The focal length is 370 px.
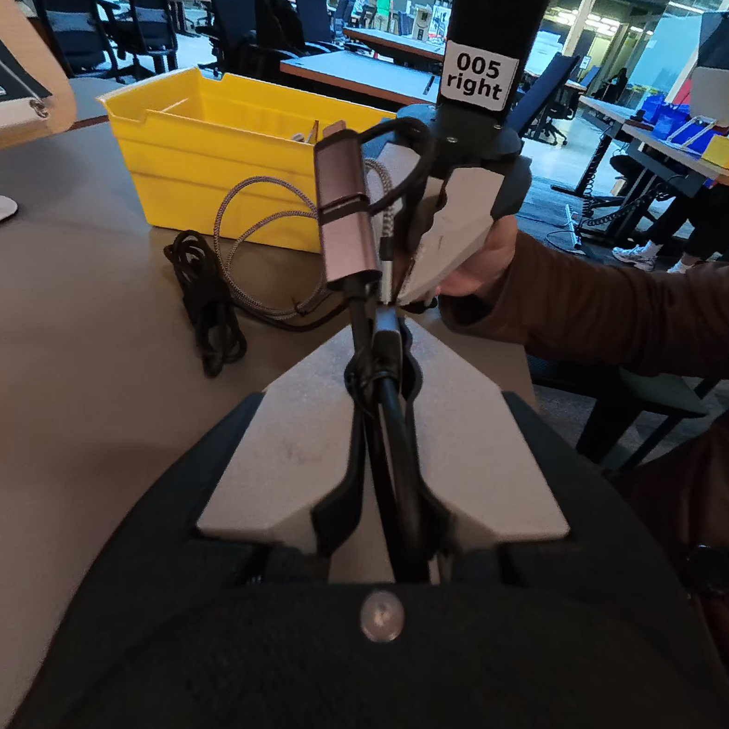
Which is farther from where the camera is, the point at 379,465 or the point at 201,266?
the point at 201,266

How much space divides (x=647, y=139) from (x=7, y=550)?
2.828 meters

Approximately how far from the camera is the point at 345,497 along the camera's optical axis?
0.072 m

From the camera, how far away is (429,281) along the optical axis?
0.478 feet

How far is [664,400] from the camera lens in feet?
1.350

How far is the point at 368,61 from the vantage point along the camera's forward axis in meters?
2.075

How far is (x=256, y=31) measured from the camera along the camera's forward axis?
1.712 meters

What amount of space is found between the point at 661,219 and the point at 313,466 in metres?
3.056

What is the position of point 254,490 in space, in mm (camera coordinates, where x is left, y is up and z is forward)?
(20, -24, 73)

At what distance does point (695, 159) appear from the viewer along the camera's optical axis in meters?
1.654

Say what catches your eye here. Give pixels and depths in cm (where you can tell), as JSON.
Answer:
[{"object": "grey adapter", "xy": [344, 208], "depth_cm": 10.3}, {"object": "counter", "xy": [61, 343], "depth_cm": 24.8}, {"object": "black usb-c cable", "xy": [396, 440]}, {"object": "bundled black cable", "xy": [210, 305]}, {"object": "yellow bin", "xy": [210, 170], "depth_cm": 32.0}, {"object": "grey plug", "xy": [386, 336], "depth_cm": 9.9}]

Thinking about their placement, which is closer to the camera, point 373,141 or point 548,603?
point 548,603

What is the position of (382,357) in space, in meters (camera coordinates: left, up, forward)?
(-0.005, 0.002, 0.096)

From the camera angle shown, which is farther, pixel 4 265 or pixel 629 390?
pixel 629 390

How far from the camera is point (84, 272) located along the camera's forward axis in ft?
0.992

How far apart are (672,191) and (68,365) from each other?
2.688 m

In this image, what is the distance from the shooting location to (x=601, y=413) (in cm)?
48.3
